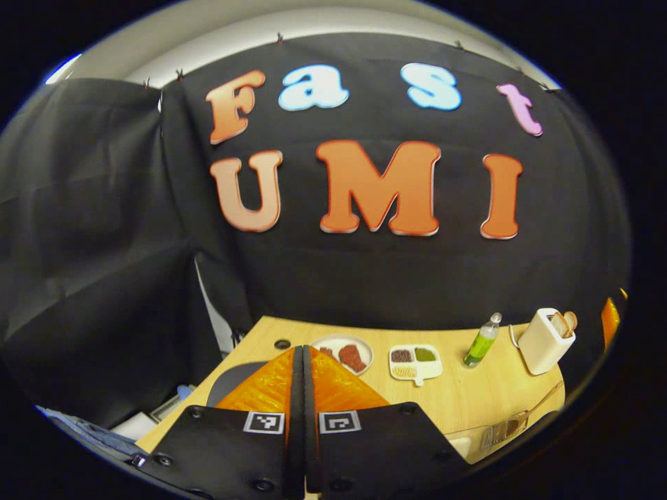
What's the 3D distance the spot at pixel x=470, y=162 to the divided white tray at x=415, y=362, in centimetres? 67.3 centimeters
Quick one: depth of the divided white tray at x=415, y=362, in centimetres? 53.7 centimeters
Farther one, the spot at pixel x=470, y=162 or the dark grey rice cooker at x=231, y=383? the spot at pixel x=470, y=162
